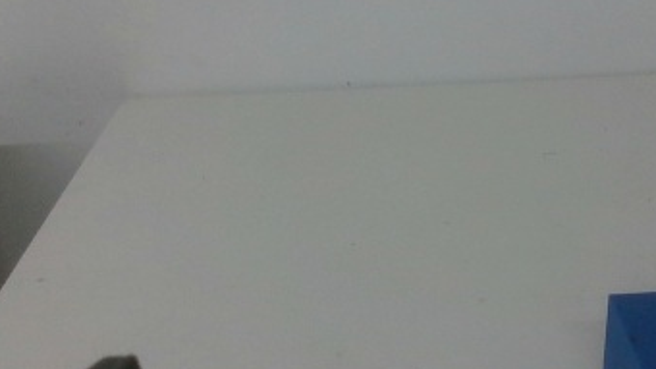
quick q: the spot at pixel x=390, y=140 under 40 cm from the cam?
no
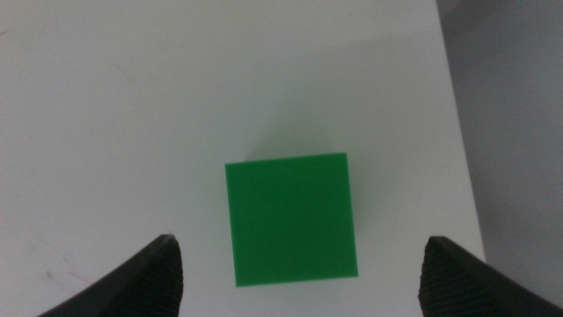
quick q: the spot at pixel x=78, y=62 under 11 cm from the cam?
no
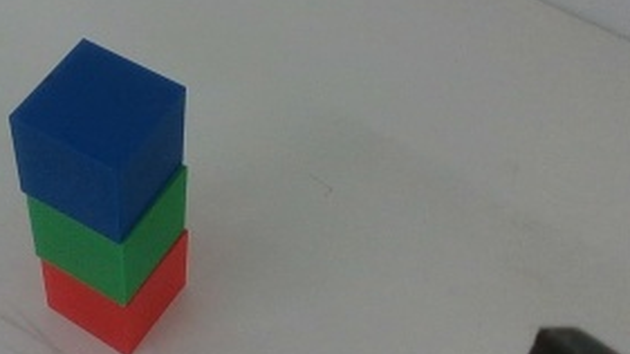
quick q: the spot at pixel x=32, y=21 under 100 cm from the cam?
yes
